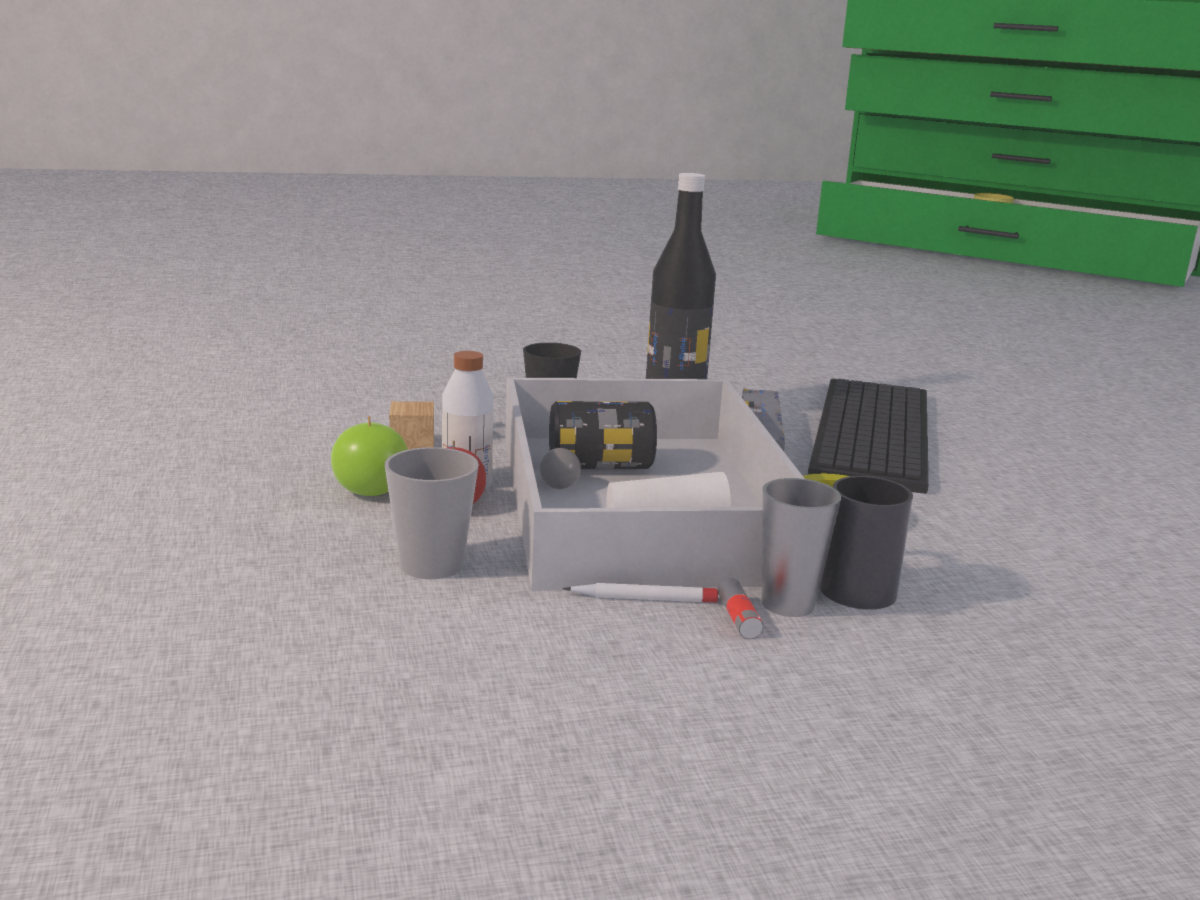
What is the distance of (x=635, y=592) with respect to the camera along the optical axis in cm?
101.1

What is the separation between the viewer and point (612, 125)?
345.1 cm

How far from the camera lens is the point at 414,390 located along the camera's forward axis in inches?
60.07

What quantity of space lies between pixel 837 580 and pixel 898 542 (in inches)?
2.45

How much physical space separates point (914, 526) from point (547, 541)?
411 millimetres

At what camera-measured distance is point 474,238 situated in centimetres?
251.4

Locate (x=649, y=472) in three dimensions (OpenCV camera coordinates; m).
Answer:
(0.054, 0.025, 1.290)

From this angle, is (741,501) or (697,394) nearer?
(741,501)

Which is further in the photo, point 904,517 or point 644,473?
point 644,473

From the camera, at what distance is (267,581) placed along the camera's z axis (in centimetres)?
101.5

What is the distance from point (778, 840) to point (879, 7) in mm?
2202

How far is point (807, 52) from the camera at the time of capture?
138.60 inches

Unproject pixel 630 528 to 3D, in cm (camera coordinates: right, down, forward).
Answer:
(2.6, 6.8, 101.4)

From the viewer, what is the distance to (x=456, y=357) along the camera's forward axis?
118.5 cm

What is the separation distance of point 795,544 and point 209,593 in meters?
0.49

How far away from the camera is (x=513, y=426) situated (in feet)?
4.08

